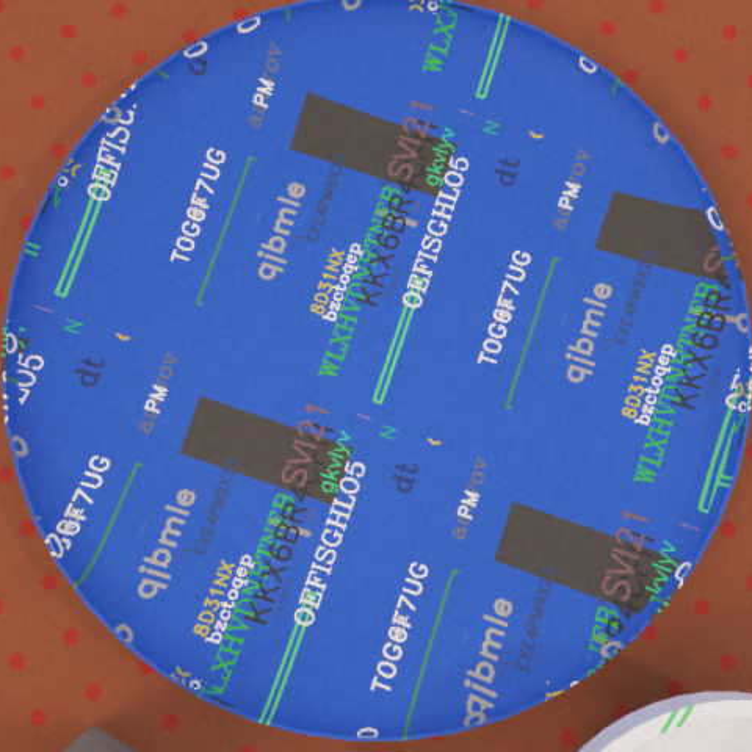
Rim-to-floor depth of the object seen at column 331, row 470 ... 17 millimetres
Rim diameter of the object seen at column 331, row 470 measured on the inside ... 273 millimetres
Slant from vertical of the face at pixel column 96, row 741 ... 0°
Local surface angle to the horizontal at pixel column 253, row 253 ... 0°
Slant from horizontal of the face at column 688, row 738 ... 41°
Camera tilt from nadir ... 6°
